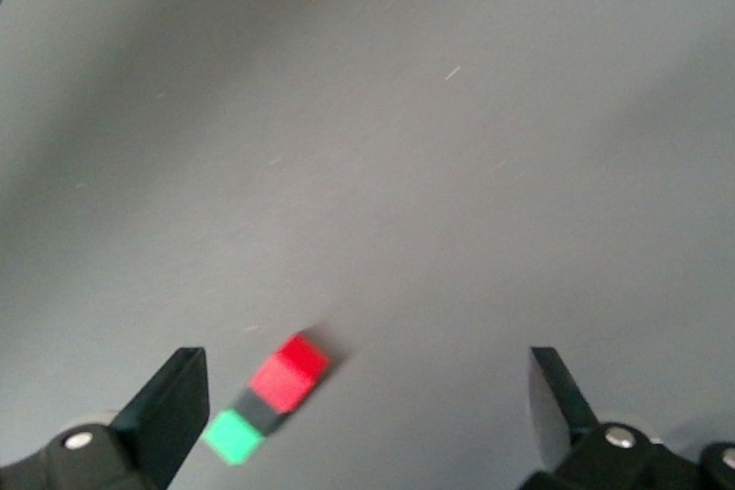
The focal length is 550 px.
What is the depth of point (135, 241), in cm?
44.6
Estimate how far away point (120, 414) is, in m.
0.117
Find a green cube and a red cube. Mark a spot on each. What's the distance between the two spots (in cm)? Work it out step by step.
Green cube: pixel (230, 437), depth ≈ 38.9 cm
Red cube: pixel (293, 371), depth ≈ 39.7 cm
Difference in the image plane ≈ 6.3 cm
Depth difference = 39.7 - 38.9 = 0.8 cm
Straight-line distance = √(difference in the image plane² + depth difference²) = √(6.3² + 0.8²) = 6.4 cm
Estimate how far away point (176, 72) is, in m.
0.411
